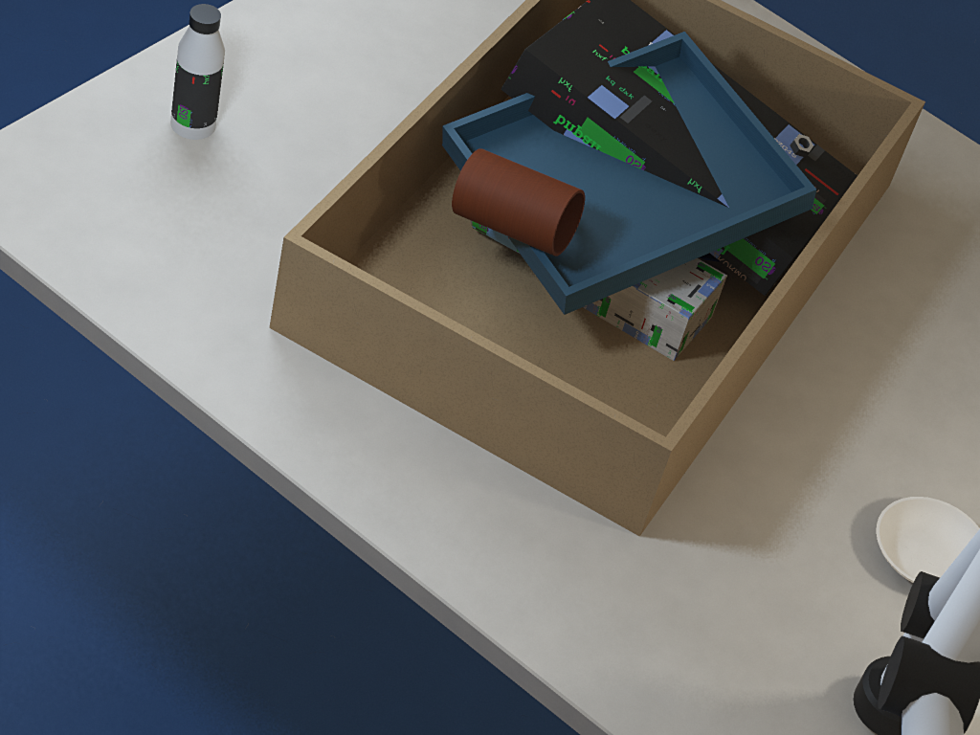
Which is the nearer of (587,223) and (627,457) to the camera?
(627,457)

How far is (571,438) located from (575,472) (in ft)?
0.128

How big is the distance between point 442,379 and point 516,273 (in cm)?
22.4

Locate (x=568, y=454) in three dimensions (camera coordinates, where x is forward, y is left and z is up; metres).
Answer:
(1.992, -0.070, -0.077)

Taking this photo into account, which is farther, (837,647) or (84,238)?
(84,238)

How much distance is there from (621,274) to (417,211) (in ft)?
0.844

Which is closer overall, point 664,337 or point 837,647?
point 837,647

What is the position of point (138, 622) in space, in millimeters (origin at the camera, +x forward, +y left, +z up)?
(2631, 413, -300)

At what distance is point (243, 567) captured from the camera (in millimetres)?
2712

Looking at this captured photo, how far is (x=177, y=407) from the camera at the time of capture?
6.706ft

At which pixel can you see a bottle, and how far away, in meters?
(198, 75), 2.191 meters

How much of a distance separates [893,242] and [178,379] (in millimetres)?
781

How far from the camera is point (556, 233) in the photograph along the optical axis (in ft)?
6.932

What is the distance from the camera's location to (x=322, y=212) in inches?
80.41

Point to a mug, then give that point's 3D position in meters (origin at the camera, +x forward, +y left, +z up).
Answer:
(518, 202), at (2.063, -0.026, 0.152)

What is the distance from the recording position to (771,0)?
3679 mm

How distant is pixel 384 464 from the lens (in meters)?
2.012

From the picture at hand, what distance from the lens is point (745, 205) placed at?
85.36 inches

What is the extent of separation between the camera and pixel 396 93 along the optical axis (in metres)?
2.358
